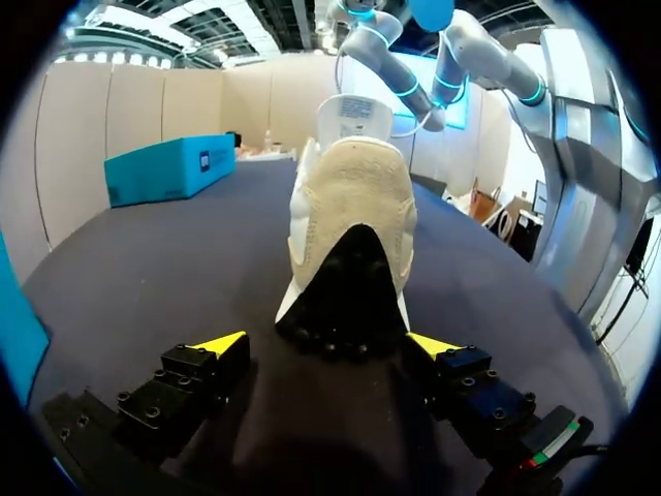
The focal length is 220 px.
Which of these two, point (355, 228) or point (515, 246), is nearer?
point (355, 228)

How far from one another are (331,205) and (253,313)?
0.108m

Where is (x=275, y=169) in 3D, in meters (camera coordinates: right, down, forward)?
(-0.188, -0.295, 0.719)

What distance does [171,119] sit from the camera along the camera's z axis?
160.6 cm

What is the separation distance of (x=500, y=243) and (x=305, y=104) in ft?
7.700

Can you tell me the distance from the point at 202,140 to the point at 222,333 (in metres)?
0.501

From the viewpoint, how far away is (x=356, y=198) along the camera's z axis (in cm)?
9.1

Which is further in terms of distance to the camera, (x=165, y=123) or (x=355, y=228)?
(x=165, y=123)

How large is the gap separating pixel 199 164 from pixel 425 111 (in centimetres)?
65.3

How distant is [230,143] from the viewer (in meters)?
0.619

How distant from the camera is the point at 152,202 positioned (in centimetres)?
39.1

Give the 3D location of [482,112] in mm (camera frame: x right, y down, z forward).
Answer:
(1739, -1590, 1605)

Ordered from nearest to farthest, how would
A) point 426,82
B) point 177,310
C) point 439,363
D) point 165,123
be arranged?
point 439,363 < point 177,310 < point 426,82 < point 165,123

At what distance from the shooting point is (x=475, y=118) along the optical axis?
1.640m

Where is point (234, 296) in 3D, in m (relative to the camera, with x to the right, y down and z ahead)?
(-0.079, 0.036, 0.170)

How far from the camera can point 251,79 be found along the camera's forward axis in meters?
1.826

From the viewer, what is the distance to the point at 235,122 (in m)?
2.114

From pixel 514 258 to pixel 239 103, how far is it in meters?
2.842

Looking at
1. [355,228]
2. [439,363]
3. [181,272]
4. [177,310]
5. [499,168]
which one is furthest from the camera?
[499,168]

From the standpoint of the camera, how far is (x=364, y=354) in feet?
0.423

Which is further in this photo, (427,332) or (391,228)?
(427,332)

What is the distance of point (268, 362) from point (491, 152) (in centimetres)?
293.5

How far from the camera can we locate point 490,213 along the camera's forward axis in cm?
137.3
